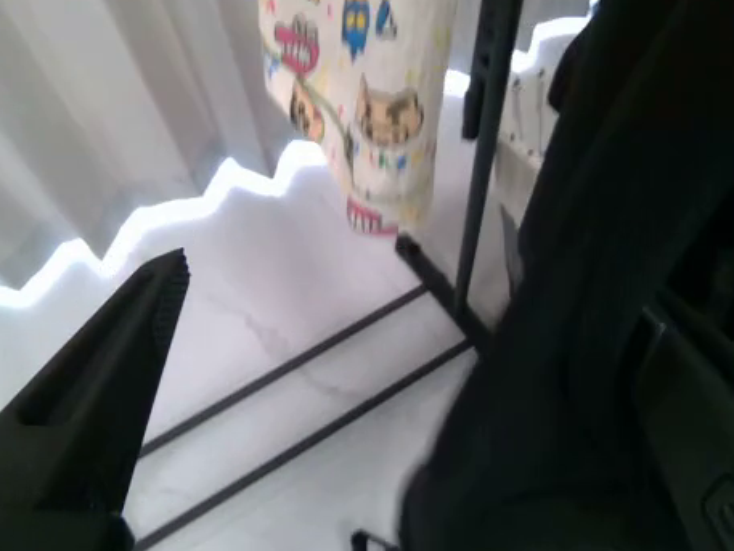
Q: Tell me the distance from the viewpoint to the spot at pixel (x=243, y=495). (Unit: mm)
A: 832 millimeters
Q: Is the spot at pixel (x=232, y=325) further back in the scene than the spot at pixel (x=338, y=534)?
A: yes
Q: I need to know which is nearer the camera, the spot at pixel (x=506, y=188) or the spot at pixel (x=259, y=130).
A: the spot at pixel (x=506, y=188)
